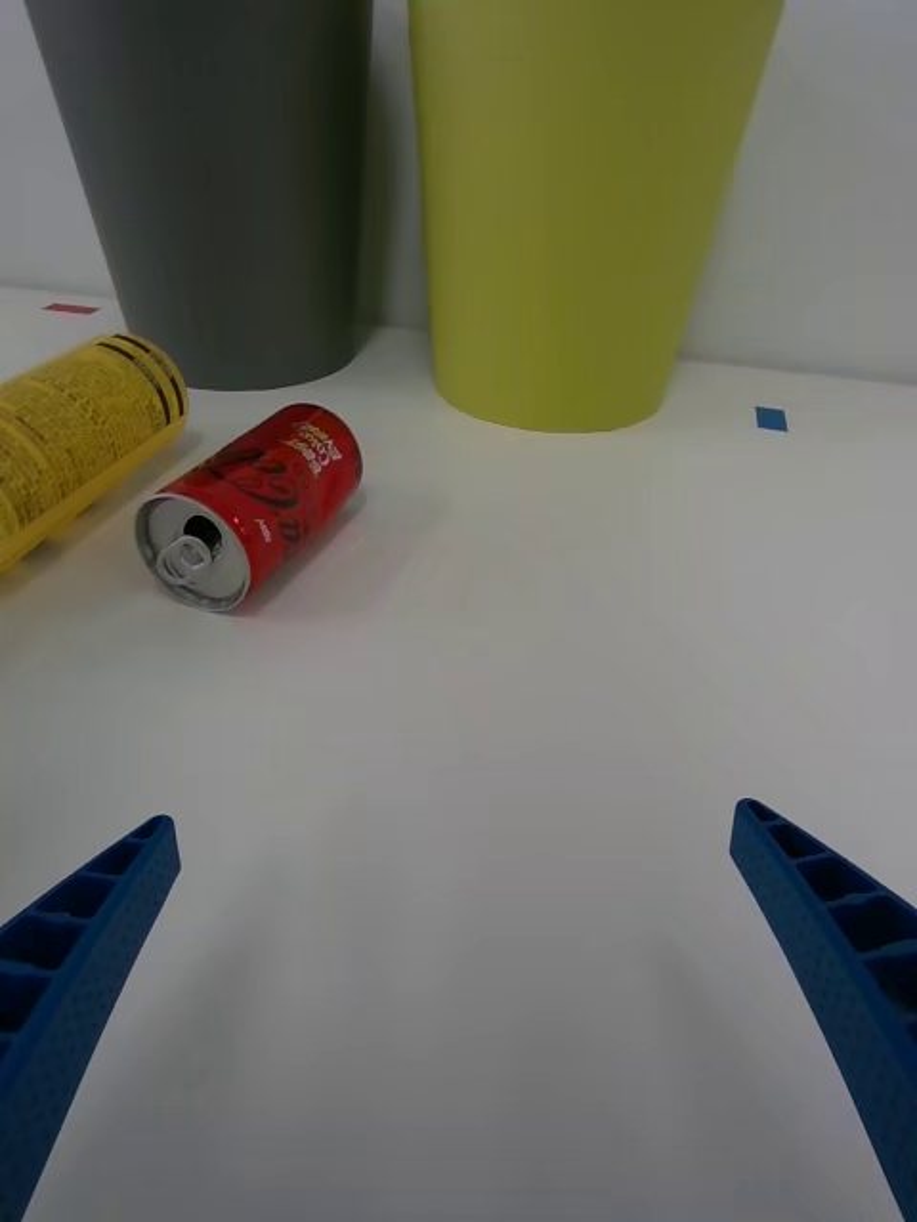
**Question:** Which way does the yellow-labelled bottle at pixel (73, 443) slide in the picture if it's pulled toward the short red can at pixel (255, 501), right or left? Format: JSON
**Answer:** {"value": "right"}

**Question:** Which appears later when sweeping across the photo from right to left, the short red can at pixel (255, 501) or the yellow-labelled bottle at pixel (73, 443)? Format: JSON
**Answer:** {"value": "the yellow-labelled bottle"}

**Question:** Sliding the gray bin at pixel (213, 174) straight sideways out of the frame, which way is the longer trip, left or right? Format: JSON
**Answer:** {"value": "right"}

